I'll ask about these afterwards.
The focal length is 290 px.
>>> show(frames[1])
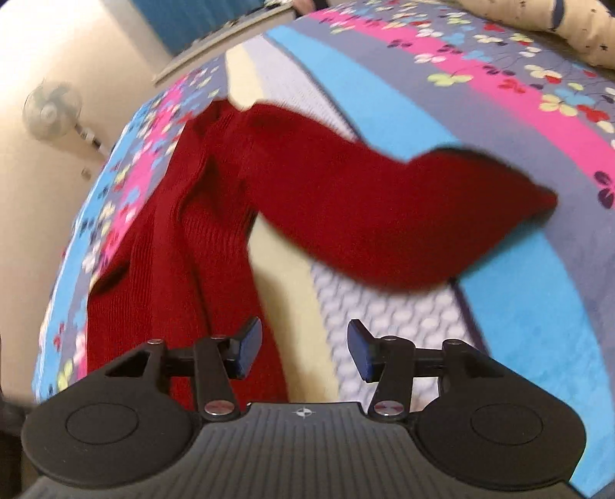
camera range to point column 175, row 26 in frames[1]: 1610mm
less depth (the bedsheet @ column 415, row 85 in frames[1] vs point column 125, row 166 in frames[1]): the bedsheet @ column 415, row 85 in frames[1]
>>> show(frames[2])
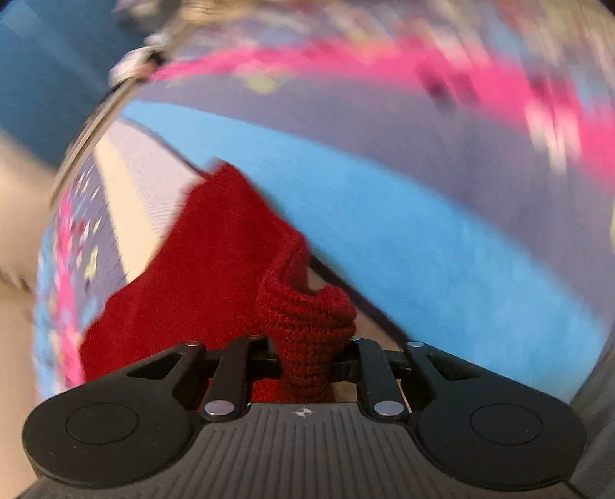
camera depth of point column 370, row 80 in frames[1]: 438mm
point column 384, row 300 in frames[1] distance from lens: 221mm
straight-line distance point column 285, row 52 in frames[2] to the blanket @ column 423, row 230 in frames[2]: 504mm
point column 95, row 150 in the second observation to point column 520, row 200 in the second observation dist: 1514mm
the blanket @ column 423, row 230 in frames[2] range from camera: 201mm
